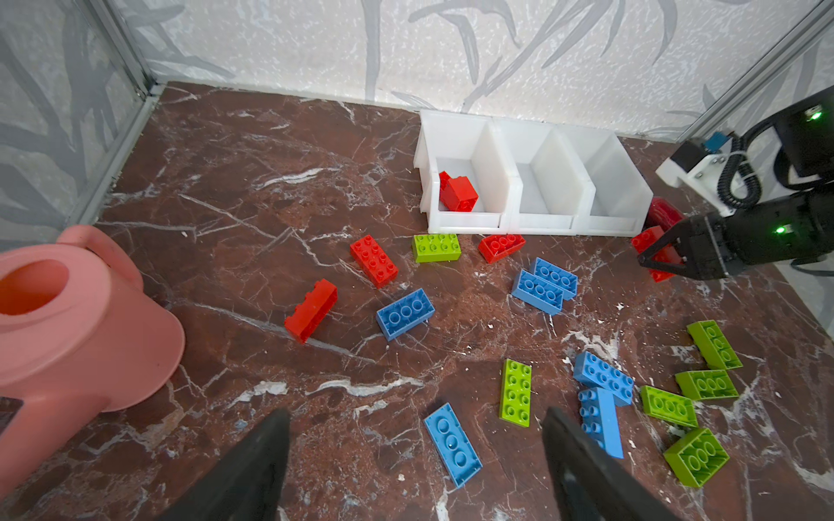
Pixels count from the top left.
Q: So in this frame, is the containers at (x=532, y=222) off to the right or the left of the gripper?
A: Right
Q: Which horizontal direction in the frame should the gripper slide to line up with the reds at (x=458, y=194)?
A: Right
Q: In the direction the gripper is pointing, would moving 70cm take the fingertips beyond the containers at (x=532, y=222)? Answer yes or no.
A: Yes
